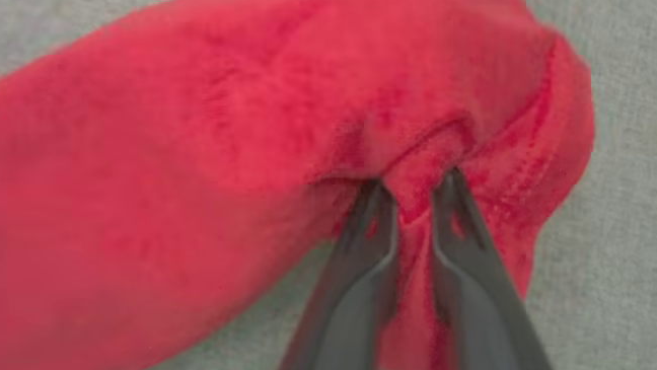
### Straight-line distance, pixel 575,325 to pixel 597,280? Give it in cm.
About 1.6 centimeters apart.

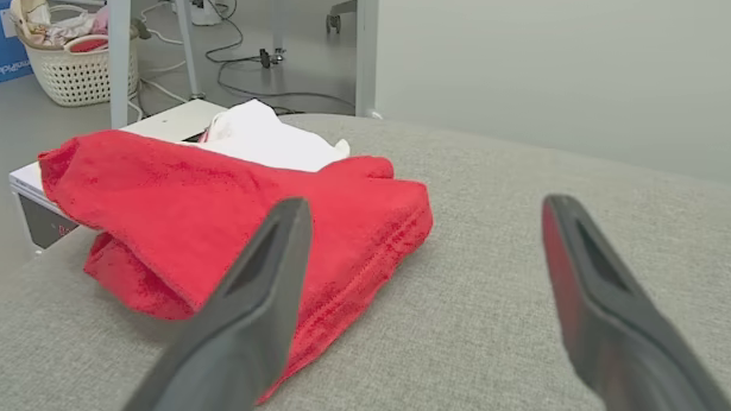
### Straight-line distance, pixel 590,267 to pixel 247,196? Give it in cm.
About 23.4 centimeters apart.

